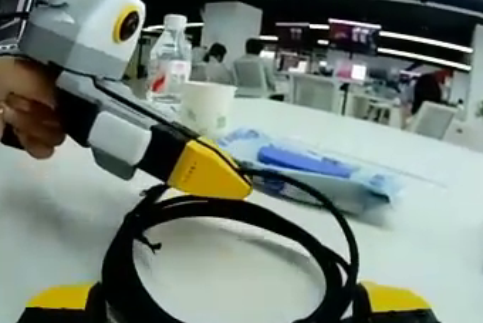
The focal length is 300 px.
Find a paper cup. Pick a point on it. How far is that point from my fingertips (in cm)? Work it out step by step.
Where the fingertips would meet: at (245, 275), depth ~ 12.8 cm
Paper cup: at (206, 101), depth ~ 38.1 cm
Ahead = object depth - fingertip depth = 38.1 - 12.8 = 25.3 cm
Right of the fingertips ~ -2.9 cm
Down from the fingertips ~ -12.0 cm
Straight-line distance = sqrt(ahead**2 + right**2 + down**2) = sqrt(25.3**2 + (-2.9)**2 + (-12.0)**2) = 28.2 cm
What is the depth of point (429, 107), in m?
1.540
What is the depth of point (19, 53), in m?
0.159
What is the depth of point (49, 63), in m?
0.159
